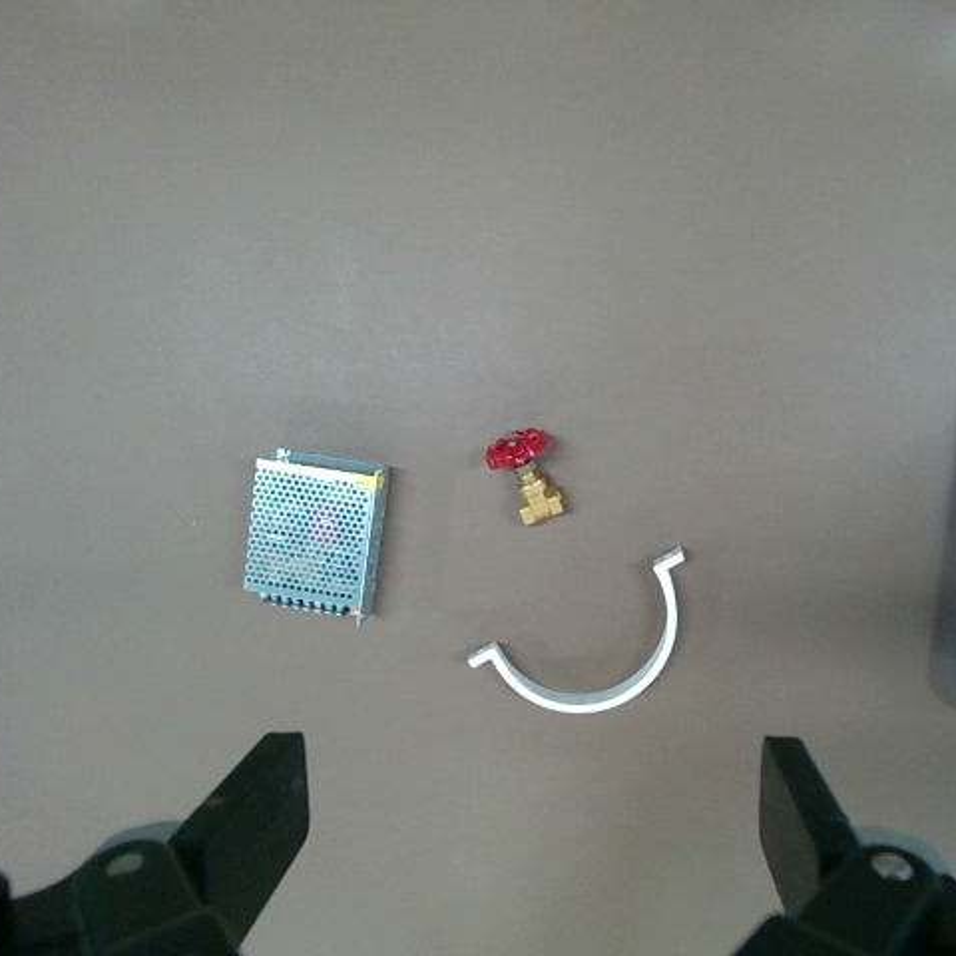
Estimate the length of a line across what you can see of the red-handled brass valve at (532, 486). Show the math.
Actual span: about 7.1 cm
Edges: (512, 437), (545, 518)
Span in pixels = sqrt((545 - 512)^2 + (518 - 437)^2) = 87 px
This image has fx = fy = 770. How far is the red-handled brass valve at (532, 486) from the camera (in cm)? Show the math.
Distance = focal length * actual span / span in pixels = 770 * 7.1 / 87 = 62.8 cm
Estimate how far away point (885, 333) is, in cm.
61.9
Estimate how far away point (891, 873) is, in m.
0.10
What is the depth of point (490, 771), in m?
0.67
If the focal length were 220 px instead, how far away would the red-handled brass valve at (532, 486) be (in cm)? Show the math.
Distance = focal length * actual span / span in pixels = 220 * 7.1 / 87 = 18.0 cm
